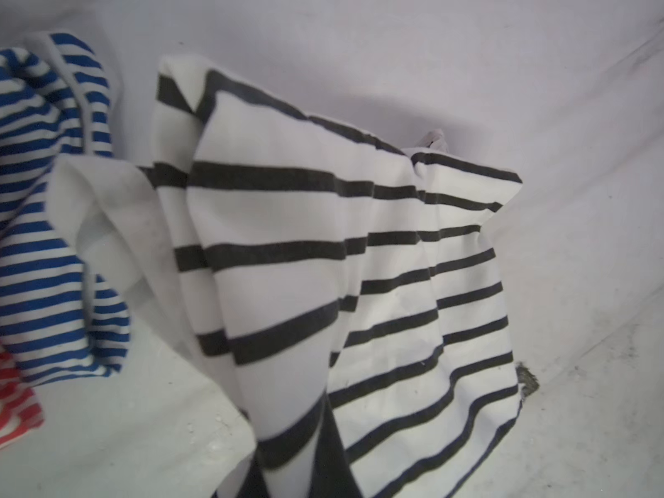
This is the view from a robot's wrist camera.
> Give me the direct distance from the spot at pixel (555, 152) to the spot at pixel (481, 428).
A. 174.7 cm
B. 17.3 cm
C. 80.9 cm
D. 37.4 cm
B
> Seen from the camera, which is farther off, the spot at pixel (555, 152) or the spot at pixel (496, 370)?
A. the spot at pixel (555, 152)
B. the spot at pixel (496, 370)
A
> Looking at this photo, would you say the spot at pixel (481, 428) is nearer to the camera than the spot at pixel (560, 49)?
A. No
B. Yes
B
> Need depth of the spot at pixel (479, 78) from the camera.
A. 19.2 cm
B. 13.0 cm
A
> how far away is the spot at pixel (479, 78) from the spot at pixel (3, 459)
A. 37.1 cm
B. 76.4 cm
A
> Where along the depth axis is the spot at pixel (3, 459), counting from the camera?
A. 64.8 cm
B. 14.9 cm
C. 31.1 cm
B
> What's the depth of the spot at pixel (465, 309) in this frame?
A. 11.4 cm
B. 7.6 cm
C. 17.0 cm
C
